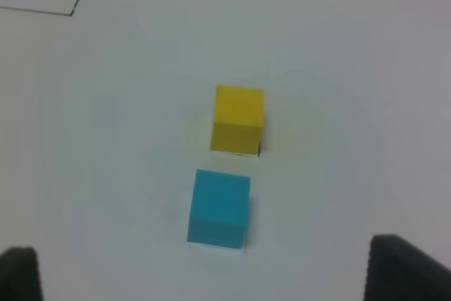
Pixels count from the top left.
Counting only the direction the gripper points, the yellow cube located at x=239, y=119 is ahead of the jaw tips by 0.285 meters.
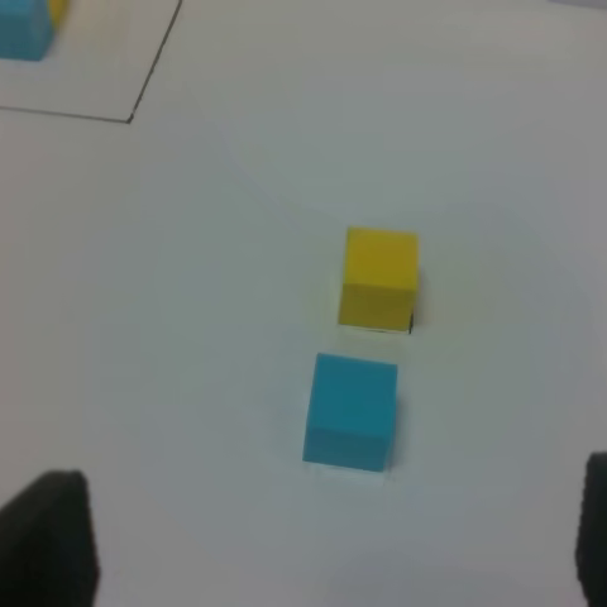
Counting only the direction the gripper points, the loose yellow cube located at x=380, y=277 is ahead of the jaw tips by 0.286 meters.
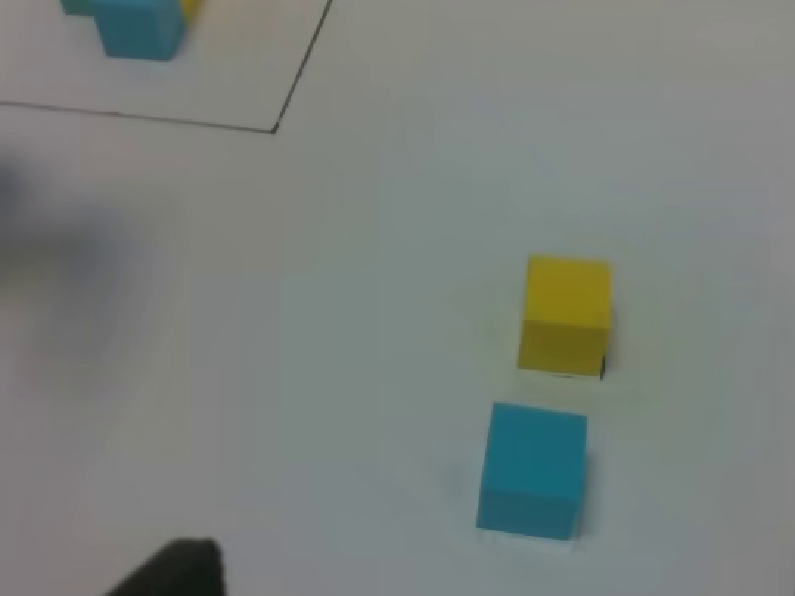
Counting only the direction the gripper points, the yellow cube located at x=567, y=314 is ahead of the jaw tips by 0.285 meters.
